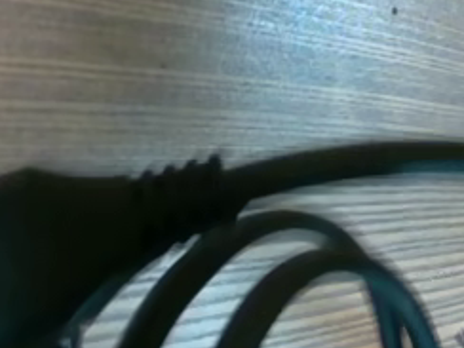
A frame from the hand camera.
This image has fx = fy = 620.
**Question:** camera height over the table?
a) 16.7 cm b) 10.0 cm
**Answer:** a

